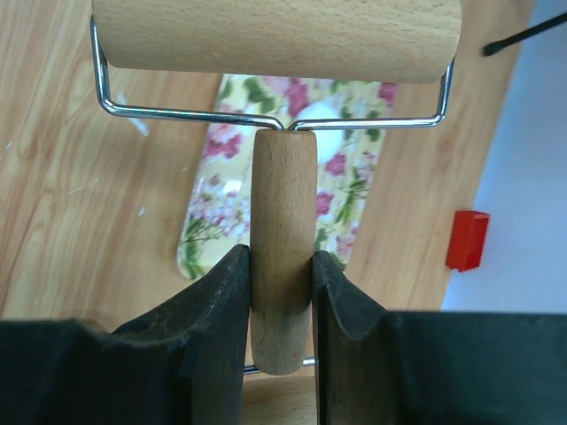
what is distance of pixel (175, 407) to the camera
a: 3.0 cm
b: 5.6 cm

b

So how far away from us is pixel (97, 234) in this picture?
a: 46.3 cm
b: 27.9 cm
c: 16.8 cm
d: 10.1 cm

b

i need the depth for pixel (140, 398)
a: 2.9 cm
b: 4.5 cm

b

